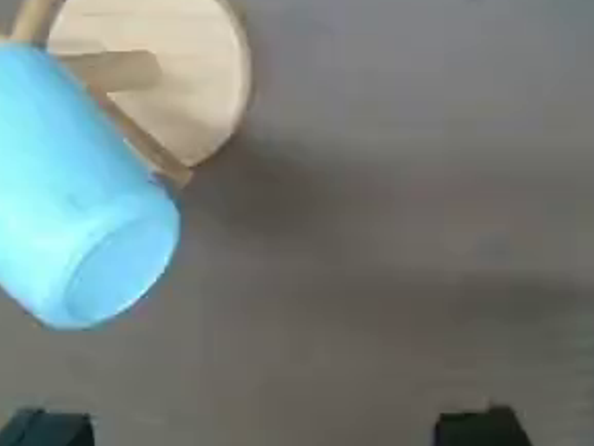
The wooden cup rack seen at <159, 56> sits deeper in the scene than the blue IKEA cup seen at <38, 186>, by 30.3 centimetres.
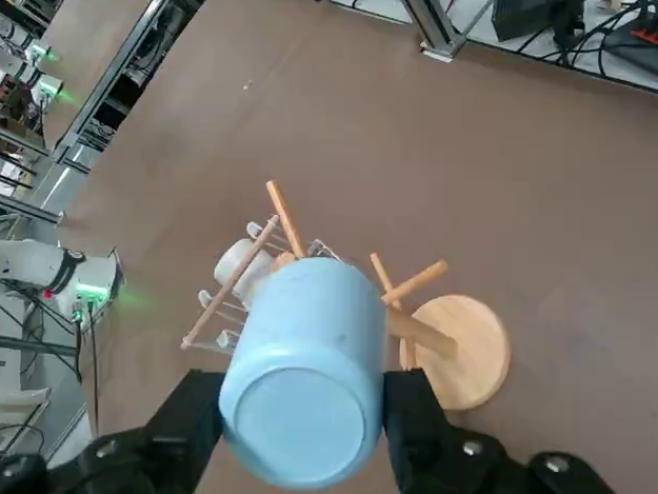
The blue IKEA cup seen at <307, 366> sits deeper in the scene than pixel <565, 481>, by 3.4 centimetres.
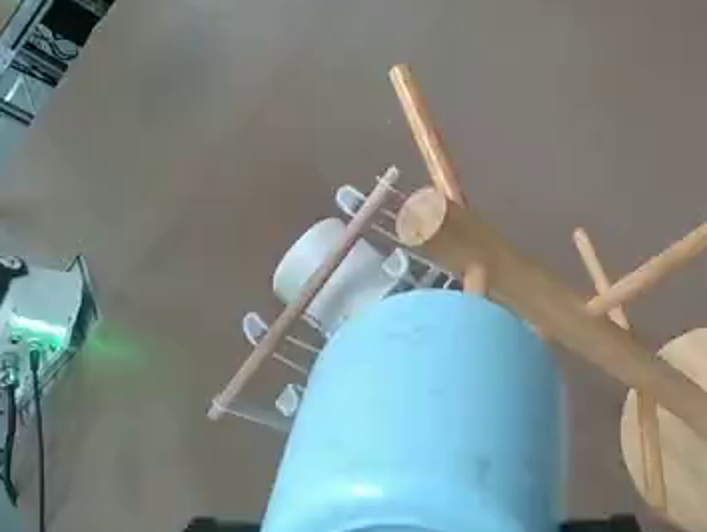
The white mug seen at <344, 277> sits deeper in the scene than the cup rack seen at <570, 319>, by 28.1 centimetres.
